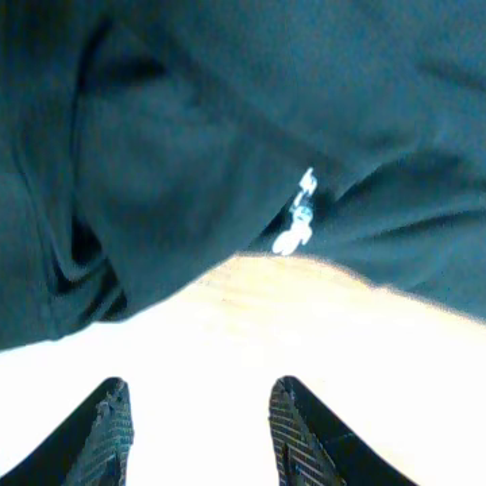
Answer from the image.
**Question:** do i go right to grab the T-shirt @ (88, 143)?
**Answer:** no

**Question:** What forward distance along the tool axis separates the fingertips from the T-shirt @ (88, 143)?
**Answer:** 4.4 inches.

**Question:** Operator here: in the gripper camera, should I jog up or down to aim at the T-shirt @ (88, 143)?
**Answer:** That's a move up.

